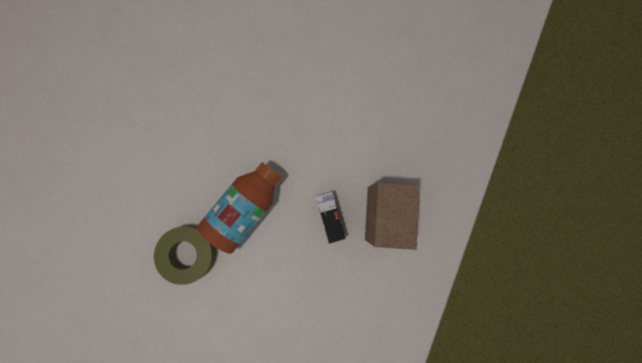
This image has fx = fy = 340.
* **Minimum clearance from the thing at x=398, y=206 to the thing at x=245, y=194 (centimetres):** 10.1
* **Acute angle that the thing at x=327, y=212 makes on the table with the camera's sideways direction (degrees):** 74
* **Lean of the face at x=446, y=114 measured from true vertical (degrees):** 90
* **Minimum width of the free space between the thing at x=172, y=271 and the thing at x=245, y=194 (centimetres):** 0.6
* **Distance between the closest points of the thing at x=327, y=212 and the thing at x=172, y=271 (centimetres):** 13.1
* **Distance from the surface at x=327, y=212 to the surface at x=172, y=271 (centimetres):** 18.9
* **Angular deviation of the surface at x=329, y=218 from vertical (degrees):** 90
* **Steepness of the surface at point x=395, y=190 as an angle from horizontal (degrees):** 0
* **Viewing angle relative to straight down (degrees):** 5
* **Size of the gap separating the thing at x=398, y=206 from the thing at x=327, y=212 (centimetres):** 2.4
